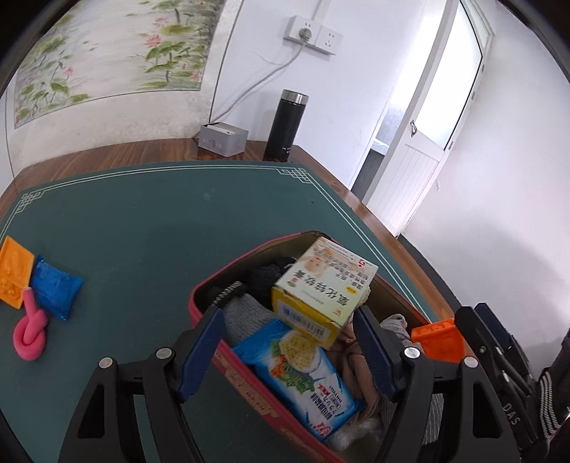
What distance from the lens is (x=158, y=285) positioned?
8.17 inches

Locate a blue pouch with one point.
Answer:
(55, 287)

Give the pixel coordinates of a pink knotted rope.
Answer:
(31, 333)

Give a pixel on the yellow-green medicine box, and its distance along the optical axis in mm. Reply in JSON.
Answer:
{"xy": [322, 285], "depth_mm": 125}

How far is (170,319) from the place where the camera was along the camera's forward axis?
18.7 centimetres

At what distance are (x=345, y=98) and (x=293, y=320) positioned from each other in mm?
793

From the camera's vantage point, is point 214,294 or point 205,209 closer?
point 214,294

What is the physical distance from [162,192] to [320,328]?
13.28 inches

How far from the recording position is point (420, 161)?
3.190ft

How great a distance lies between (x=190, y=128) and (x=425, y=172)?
1.30 meters

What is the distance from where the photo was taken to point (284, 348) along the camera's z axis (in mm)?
131

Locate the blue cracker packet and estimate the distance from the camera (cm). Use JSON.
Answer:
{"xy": [303, 374], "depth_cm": 12.5}

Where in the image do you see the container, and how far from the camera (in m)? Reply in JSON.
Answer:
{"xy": [249, 385], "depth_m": 0.130}

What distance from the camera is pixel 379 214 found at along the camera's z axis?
1104mm

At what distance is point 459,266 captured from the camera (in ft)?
3.97

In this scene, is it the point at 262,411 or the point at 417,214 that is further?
the point at 417,214

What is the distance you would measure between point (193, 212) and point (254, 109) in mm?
445

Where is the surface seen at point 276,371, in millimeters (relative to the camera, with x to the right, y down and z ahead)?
(-7, 75, 121)

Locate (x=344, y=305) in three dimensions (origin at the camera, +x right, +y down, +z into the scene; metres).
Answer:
(0.032, 0.030, 0.116)

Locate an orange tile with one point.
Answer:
(14, 272)

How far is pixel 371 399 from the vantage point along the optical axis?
0.419 feet

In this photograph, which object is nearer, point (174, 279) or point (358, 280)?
point (358, 280)

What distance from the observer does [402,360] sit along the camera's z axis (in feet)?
0.22
